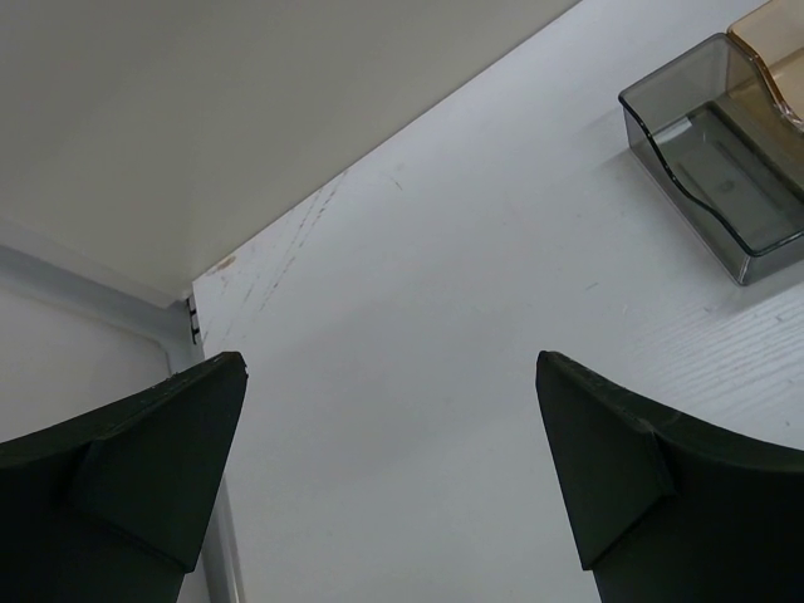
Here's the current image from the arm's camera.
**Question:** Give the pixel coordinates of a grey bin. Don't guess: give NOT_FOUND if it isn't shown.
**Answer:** (716, 163)

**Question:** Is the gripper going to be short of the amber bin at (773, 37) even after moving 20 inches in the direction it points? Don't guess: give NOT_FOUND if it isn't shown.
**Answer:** No

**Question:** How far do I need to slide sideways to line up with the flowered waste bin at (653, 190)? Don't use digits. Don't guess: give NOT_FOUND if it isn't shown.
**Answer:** NOT_FOUND

